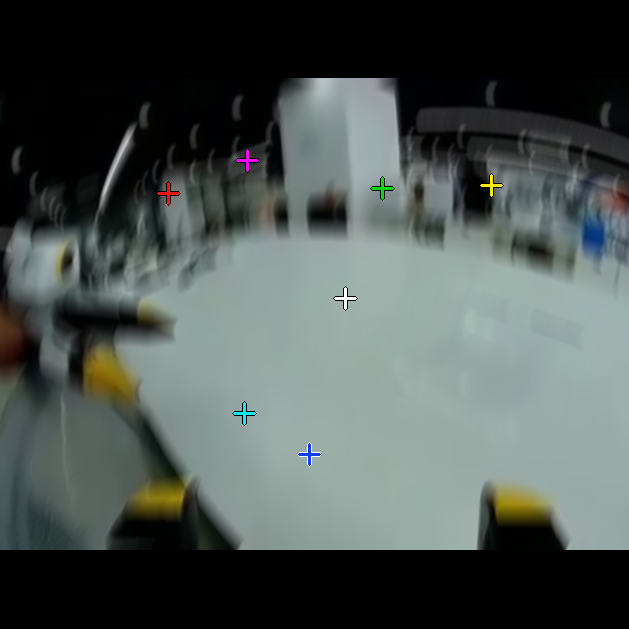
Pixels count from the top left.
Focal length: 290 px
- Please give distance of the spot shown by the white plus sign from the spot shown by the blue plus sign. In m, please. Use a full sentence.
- The vector from the spot shown by the white plus sign to the spot shown by the blue plus sign has a length of 0.39 m.
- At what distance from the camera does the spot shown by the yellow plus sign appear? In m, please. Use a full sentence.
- The image puts the spot shown by the yellow plus sign at a depth of 2.19 m.
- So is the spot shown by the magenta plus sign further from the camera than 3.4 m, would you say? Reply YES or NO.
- YES
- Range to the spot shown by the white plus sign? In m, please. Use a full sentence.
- From the viewpoint of this photo, the spot shown by the white plus sign is 0.59 m away.
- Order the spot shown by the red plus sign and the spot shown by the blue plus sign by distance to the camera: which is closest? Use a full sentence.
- Checking the spot shown by the red plus sign against the spot shown by the blue plus sign, the one with less depth is the spot shown by the blue plus sign.
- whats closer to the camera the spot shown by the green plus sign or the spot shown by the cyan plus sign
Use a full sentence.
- For the spot shown by the green plus sign versus the spot shown by the cyan plus sign, closer to the camera is the spot shown by the cyan plus sign.
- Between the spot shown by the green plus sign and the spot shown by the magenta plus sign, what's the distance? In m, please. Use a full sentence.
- The spot shown by the magenta plus sign lies at a distance from the spot shown by the green plus sign of about 4.13 m.
